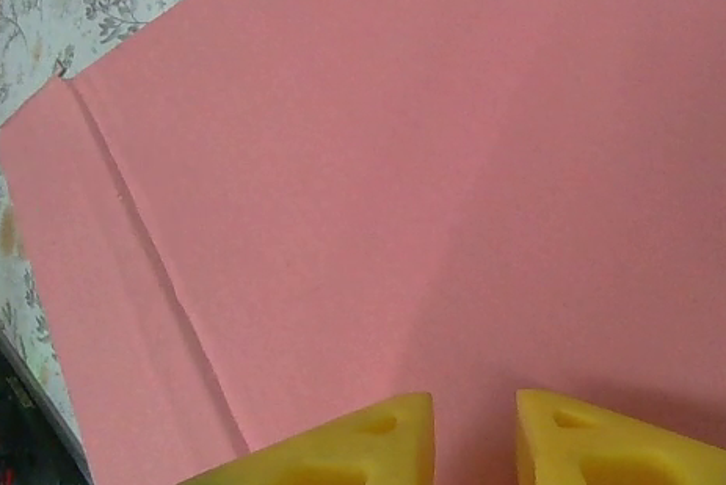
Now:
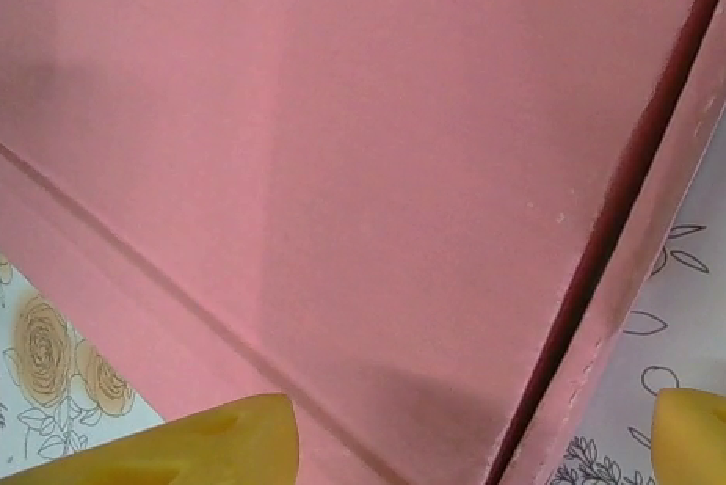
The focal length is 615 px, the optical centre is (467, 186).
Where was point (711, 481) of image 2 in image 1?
on the gripper
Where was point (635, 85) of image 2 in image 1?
out of view
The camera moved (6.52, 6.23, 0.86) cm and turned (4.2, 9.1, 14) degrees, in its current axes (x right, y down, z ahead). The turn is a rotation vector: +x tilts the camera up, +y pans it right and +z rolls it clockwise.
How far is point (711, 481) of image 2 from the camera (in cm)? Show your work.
Match in image 1: it moves with the camera, so can't triangulate
Depth by eye ≈ 7.4 cm
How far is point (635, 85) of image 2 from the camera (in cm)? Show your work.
Match in image 1: out of view, so can't triangulate
Depth by eye ≈ 9.4 cm
